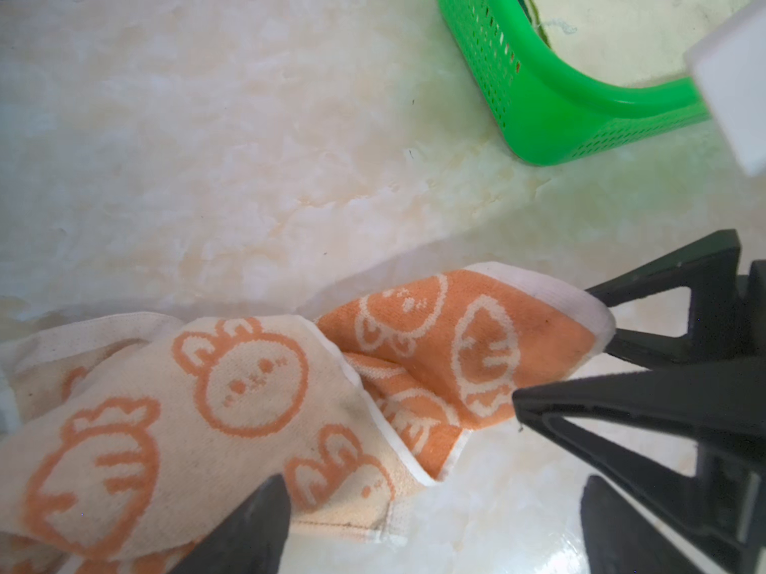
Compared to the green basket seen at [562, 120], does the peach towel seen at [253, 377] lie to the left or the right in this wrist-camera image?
left

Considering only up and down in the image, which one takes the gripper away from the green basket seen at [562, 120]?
down

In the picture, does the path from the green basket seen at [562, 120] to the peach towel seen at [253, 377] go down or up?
down

